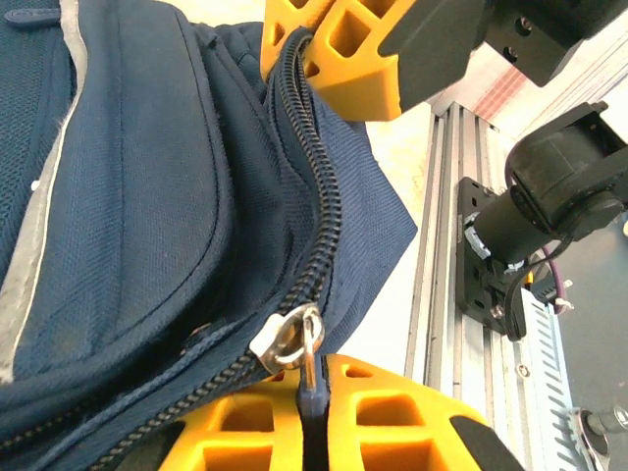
**What is the depth value of the surface at 446,234?
A: 0.65 m B: 0.39 m**
B: 0.39 m

**What is the depth value of the surface at 337,77?
A: 0.05 m B: 0.22 m C: 0.11 m D: 0.02 m**
C: 0.11 m

**What is the depth value of the surface at 463,346?
A: 0.31 m B: 0.17 m**
A: 0.31 m

**What is the depth value of the surface at 453,394?
A: 0.07 m B: 0.14 m C: 0.28 m D: 0.04 m**
C: 0.28 m

**What is the depth value of the surface at 541,370?
A: 0.33 m B: 0.70 m**
A: 0.33 m

**What is the depth value of the surface at 574,247?
A: 1.08 m B: 0.49 m**
B: 0.49 m

**Please report the distance between the lens and the surface at 155,88.
A: 0.13 m B: 0.07 m C: 0.24 m**
A: 0.13 m

